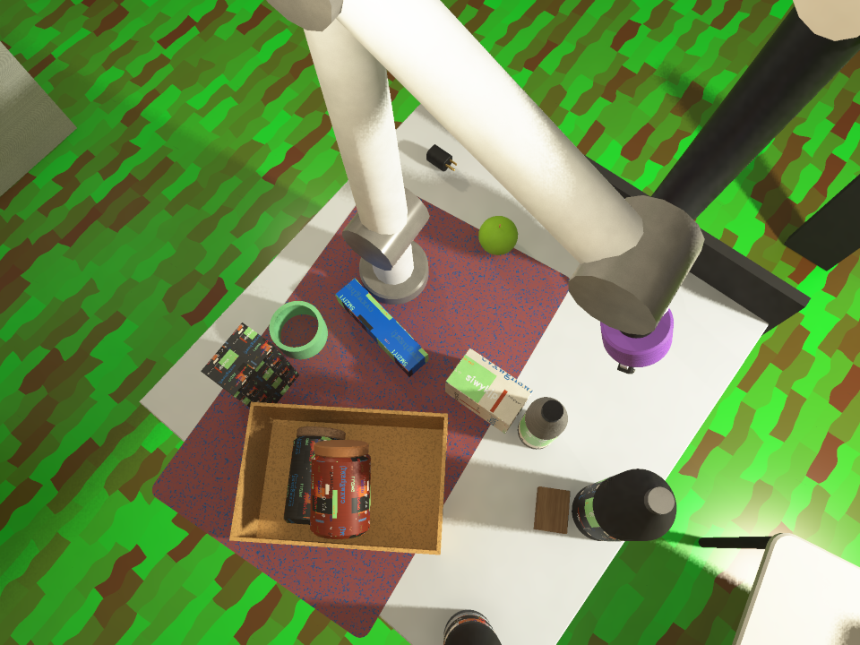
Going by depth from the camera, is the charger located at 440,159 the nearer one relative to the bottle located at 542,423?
no
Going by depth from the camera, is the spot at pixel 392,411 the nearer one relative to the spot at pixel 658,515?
no
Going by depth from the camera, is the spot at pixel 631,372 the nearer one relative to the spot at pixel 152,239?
yes
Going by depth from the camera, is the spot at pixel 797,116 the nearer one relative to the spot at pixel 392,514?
no
